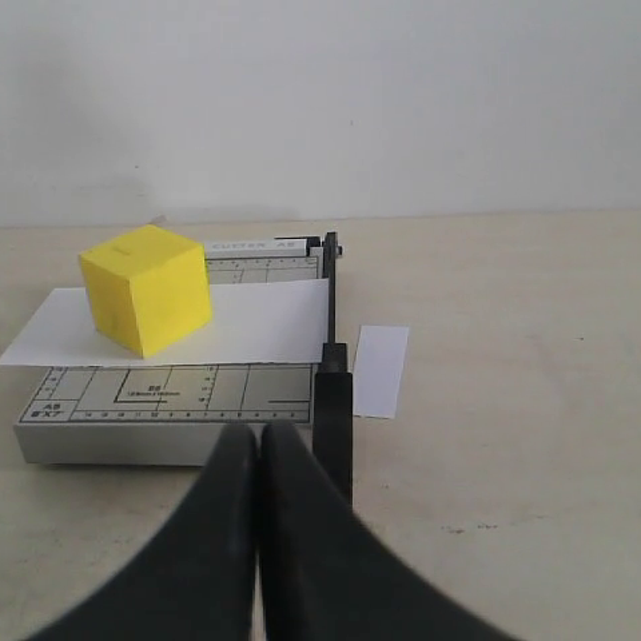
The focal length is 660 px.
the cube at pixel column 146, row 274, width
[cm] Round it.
Approx. 8 cm
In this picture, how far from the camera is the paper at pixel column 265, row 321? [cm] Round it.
Approx. 46 cm
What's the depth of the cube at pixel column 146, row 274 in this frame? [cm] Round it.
Approx. 41 cm
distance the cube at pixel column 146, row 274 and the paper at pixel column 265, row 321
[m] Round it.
Approx. 0.09 m
